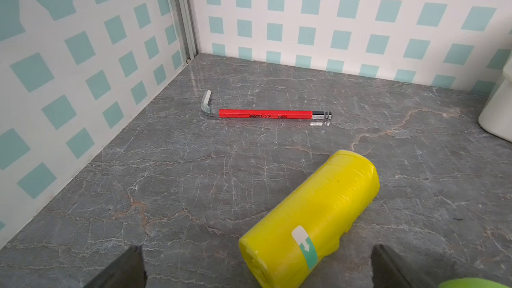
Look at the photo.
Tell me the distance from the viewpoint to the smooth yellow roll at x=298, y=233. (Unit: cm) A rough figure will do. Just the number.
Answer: 16
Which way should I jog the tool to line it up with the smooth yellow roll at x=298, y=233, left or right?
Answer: right
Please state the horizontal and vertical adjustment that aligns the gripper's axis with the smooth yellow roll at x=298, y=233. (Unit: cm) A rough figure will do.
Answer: 3 right, 4 down
